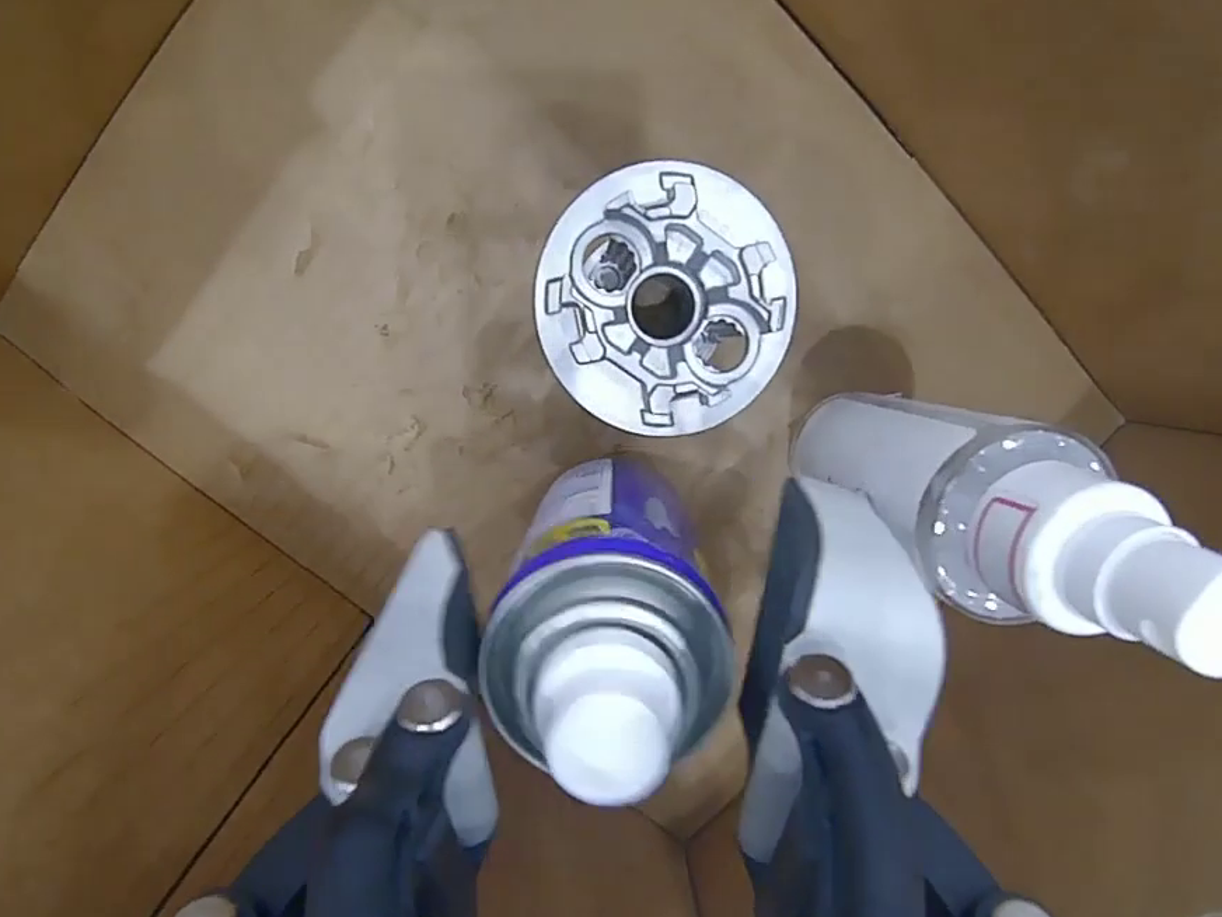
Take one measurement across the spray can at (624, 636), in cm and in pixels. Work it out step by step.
Real span ≈ 3.9 cm
Endpoints: (509, 582), (732, 688)
Apparent span = √((732 - 509)² + (688 - 582)²) = 247 px
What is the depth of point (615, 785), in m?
0.09
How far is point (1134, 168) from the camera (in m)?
0.13
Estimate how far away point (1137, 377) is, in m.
0.20
